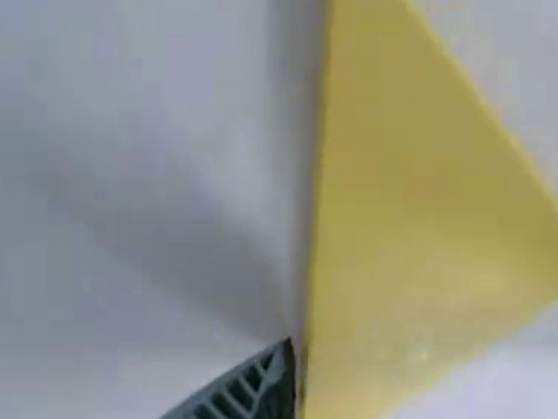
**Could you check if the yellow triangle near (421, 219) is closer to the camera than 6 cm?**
no

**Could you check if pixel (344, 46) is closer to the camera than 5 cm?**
no

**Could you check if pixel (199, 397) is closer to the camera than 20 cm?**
yes

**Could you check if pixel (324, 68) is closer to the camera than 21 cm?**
yes

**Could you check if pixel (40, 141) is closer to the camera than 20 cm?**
yes

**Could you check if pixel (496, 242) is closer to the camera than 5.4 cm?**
no

